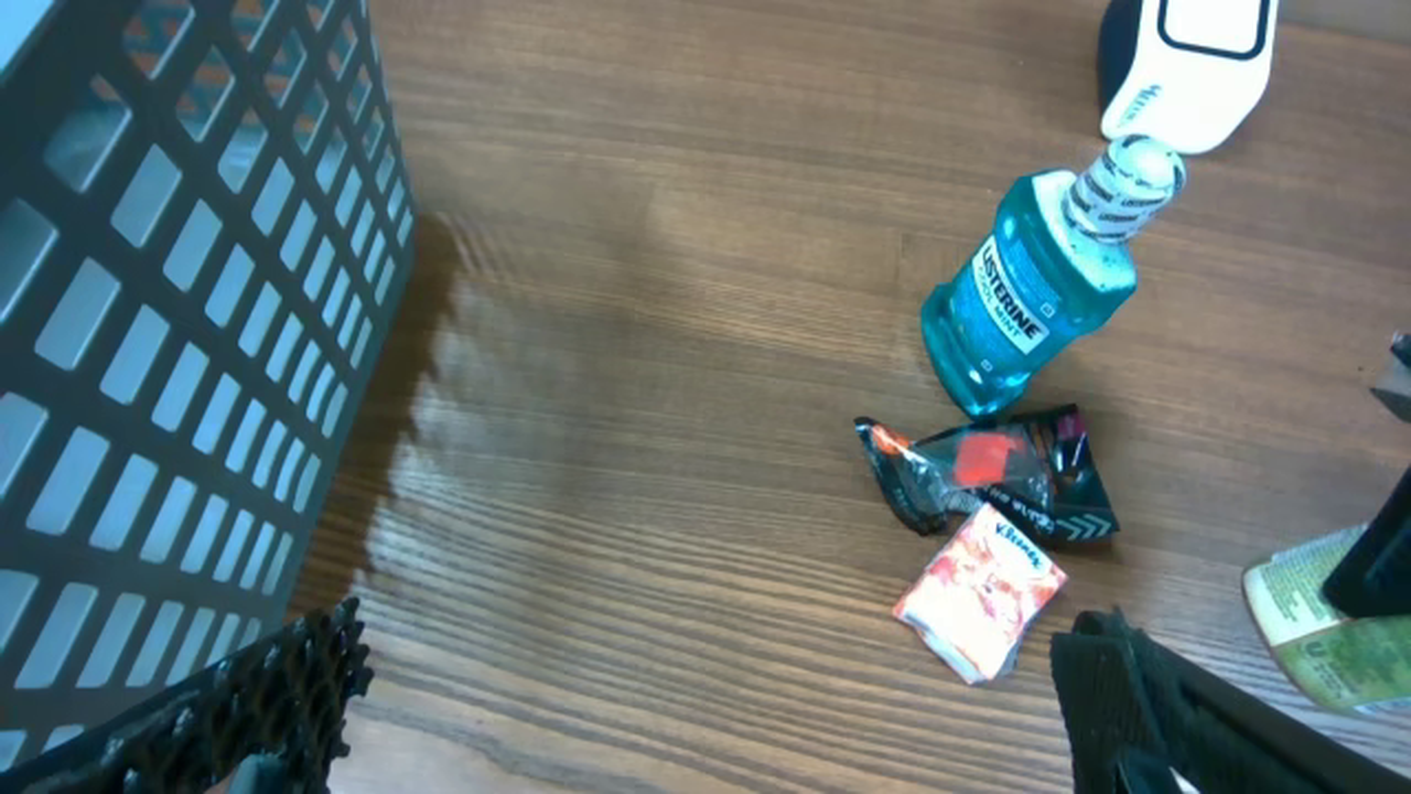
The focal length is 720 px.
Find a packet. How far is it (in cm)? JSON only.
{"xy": [993, 581], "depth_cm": 34.8}
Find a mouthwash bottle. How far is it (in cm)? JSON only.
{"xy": [1046, 279], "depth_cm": 31.6}
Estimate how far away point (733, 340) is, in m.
0.425
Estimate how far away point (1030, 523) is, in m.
0.377
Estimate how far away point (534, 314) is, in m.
0.421
